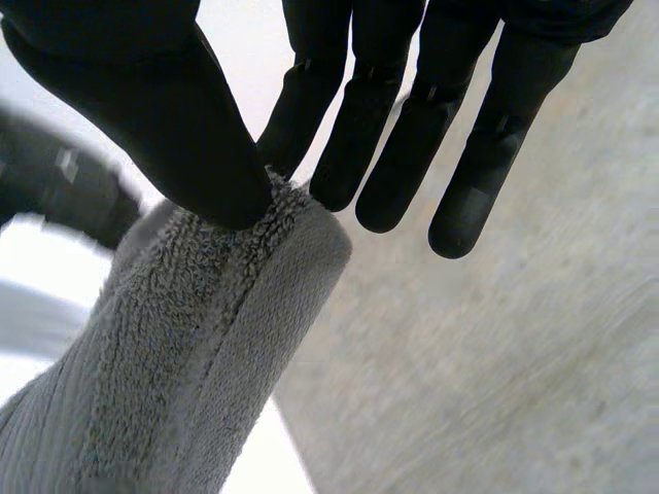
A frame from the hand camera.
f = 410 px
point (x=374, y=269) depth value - 76cm
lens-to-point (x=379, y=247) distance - 77cm
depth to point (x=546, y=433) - 54cm
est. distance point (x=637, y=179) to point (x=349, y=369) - 54cm
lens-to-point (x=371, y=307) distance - 73cm
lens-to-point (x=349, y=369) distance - 71cm
